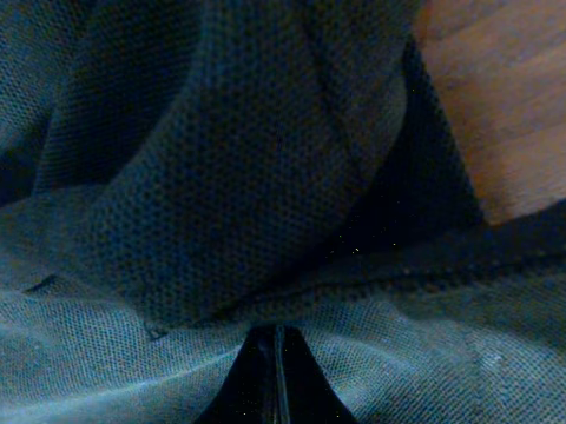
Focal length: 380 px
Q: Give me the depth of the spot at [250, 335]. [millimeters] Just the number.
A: 87
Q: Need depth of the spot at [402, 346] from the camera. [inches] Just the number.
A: 3
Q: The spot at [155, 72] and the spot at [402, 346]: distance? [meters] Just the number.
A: 0.08
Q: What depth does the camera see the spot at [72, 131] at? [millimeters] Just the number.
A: 73
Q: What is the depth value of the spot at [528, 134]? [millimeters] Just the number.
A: 62
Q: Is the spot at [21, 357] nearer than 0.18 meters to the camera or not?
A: yep
